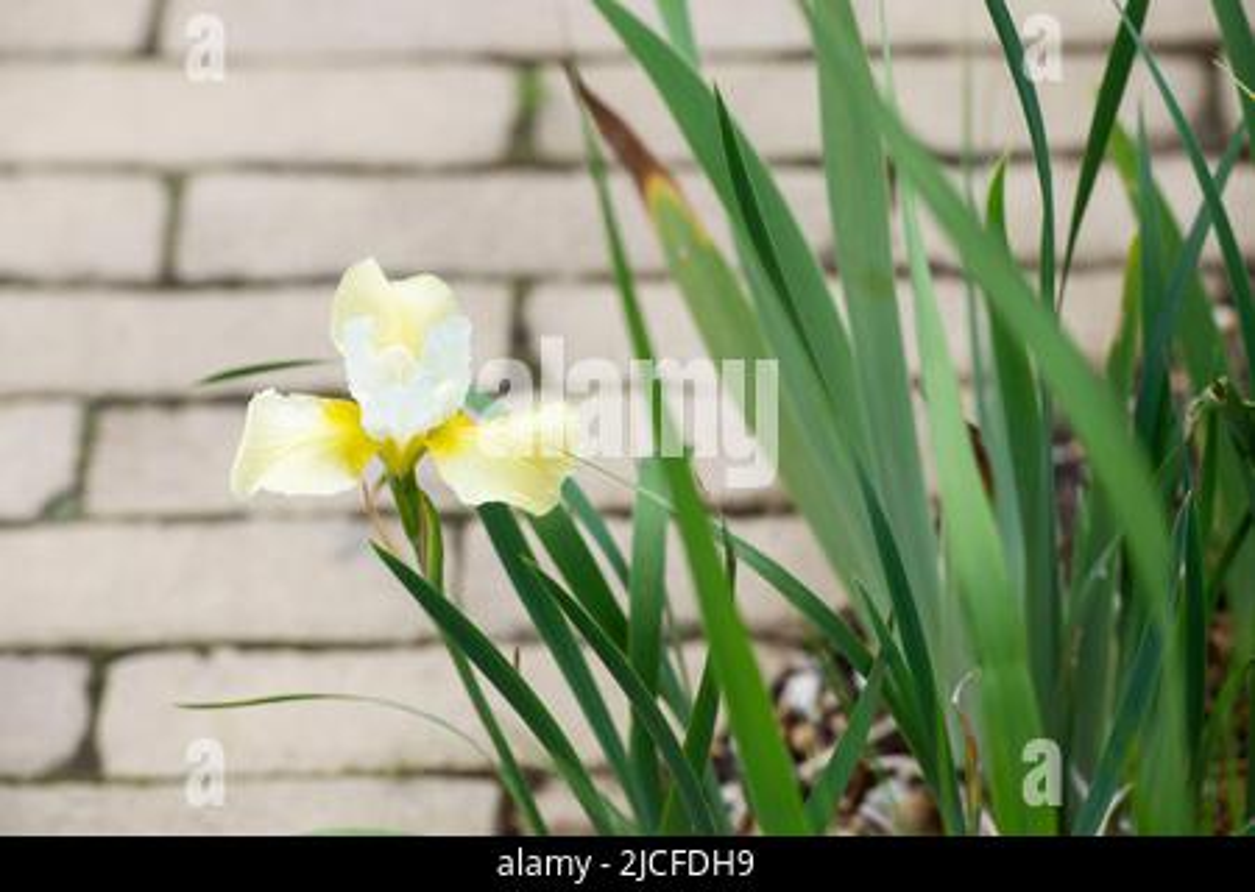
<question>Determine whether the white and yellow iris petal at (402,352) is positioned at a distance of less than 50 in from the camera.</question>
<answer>yes</answer>
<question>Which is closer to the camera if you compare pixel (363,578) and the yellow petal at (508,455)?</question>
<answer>the yellow petal at (508,455)</answer>
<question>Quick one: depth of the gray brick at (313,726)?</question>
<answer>around 51.1 in</answer>
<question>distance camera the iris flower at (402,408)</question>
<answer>around 34.0 in</answer>
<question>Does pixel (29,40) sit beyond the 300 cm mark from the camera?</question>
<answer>no</answer>
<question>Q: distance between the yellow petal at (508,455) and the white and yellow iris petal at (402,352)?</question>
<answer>around 1.6 in</answer>
